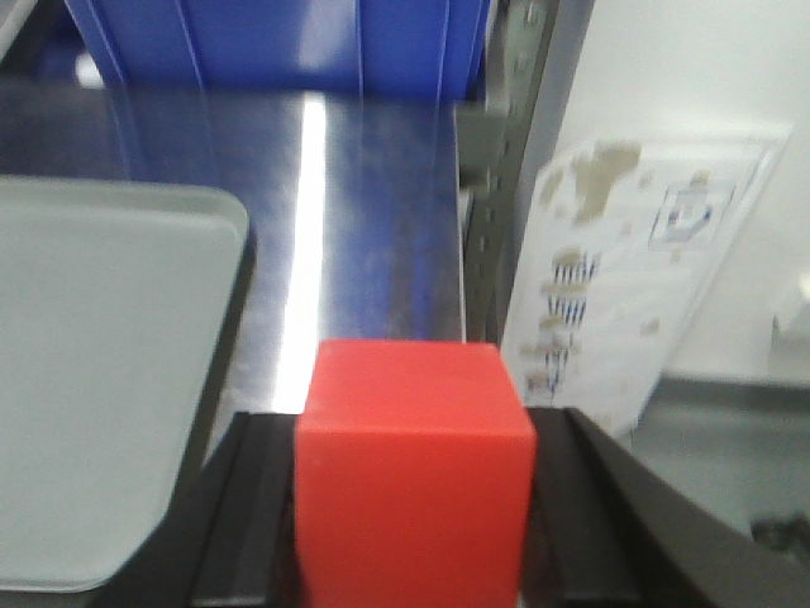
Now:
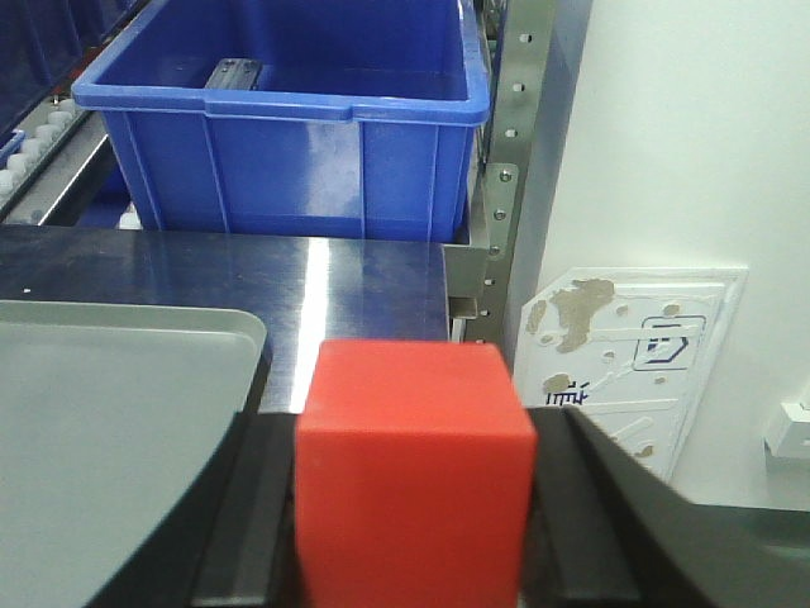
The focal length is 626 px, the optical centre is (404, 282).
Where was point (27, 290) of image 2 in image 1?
out of view
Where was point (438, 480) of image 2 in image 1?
moved
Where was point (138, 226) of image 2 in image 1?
[97, 76]
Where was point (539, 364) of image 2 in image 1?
[550, 236]
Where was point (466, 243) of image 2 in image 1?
[481, 104]
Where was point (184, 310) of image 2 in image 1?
[153, 190]
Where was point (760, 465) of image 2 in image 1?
[766, 341]
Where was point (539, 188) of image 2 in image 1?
[566, 37]
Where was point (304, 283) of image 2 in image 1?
[294, 157]
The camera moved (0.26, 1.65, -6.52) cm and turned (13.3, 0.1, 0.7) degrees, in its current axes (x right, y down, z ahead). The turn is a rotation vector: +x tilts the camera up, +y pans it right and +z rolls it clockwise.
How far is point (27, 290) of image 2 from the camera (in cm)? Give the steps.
Match in image 1: out of view, so can't triangulate
Depth ≈ 52.8 cm
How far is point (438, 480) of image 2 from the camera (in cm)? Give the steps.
Match in image 1: it moved, so can't triangulate
Depth ≈ 8.6 cm
